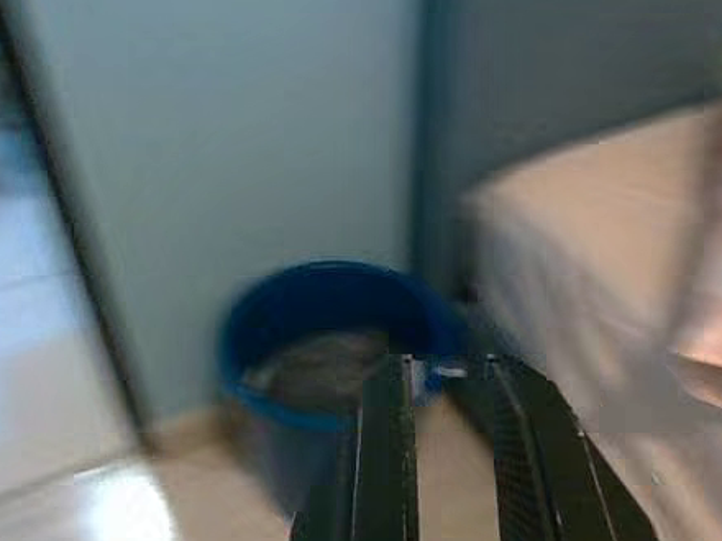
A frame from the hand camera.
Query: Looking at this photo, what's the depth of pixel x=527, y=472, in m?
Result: 0.079
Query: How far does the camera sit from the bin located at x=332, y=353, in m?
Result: 0.949
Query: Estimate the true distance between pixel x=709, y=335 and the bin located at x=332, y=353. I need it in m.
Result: 0.539
